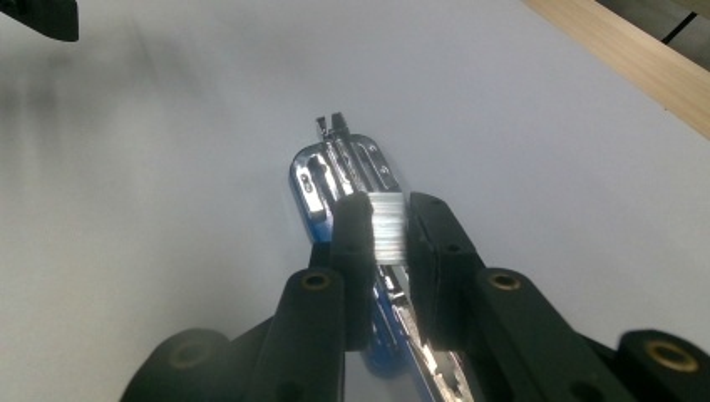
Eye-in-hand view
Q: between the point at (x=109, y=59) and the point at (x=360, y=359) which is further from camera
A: the point at (x=109, y=59)
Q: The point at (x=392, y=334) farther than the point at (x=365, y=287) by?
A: about 7.9cm
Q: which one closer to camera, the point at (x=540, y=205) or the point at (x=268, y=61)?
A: the point at (x=540, y=205)
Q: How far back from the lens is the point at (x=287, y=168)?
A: about 23.1cm
